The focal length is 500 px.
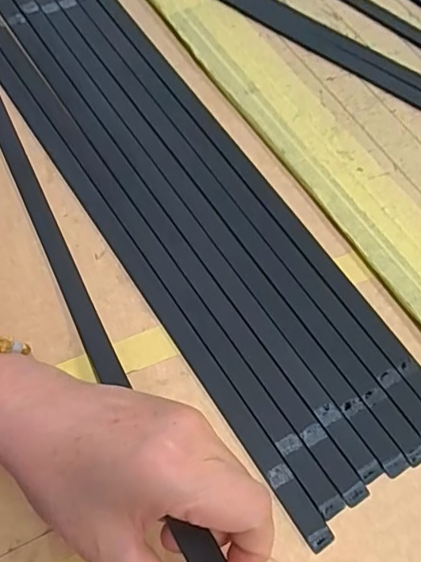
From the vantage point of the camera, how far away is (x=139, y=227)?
14.58 inches

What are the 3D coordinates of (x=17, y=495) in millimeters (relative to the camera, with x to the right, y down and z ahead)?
(-112, 125, 286)

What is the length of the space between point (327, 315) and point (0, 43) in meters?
0.359

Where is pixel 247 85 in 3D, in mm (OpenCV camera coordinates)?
(32, -162, 424)

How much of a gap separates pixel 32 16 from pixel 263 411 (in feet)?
1.299

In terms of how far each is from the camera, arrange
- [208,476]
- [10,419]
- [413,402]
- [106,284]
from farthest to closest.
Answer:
[106,284]
[413,402]
[10,419]
[208,476]

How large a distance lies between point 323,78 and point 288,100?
38mm

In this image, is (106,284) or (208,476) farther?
(106,284)

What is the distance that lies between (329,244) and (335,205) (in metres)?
0.031

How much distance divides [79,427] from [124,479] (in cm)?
3.4

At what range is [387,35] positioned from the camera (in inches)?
17.68

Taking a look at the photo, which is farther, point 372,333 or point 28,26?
point 28,26

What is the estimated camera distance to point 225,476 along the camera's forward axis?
7.65 inches

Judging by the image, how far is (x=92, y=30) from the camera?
45.2cm

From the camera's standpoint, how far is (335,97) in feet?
1.362

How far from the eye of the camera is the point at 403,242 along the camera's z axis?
358mm

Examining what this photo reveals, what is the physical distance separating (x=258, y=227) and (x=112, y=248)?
108 millimetres

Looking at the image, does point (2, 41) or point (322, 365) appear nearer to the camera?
point (322, 365)

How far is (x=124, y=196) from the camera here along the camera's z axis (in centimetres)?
38.1

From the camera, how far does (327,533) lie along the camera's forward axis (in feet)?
0.915

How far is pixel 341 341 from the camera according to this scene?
1.085 ft

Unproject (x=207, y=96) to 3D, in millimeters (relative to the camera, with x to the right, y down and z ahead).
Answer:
(-2, -153, 426)

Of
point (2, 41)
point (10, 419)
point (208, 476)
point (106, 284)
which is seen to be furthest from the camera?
point (2, 41)
